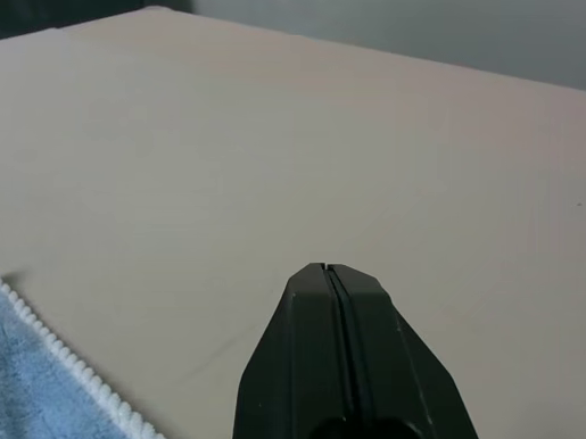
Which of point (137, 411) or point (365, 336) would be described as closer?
point (365, 336)

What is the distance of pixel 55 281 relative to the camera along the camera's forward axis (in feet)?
0.724

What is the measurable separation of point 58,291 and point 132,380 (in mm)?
72

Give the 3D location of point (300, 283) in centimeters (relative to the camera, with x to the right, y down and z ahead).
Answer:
(0.1, 1.1, 7.9)

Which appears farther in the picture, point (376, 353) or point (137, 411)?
point (137, 411)

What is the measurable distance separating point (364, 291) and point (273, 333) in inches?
0.68

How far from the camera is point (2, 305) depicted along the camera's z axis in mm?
184

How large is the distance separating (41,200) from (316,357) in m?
0.277

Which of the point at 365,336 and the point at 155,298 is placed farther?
the point at 155,298

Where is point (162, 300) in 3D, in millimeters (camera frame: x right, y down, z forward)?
(-63, 39, 213)

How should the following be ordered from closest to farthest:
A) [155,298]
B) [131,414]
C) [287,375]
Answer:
[287,375]
[131,414]
[155,298]

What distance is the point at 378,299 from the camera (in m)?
0.076

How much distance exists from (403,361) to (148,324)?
159 mm

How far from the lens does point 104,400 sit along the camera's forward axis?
0.154 m

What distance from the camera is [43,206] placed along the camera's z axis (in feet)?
0.908

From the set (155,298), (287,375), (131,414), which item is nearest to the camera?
(287,375)

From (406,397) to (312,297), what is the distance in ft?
0.070

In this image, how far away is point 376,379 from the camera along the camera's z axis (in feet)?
0.203

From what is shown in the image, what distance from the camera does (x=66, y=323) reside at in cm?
19.7

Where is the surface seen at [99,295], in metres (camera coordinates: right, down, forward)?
(-0.094, 0.037, 0.214)

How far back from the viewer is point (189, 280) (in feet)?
0.735

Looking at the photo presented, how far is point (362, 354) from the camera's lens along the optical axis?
0.065 metres
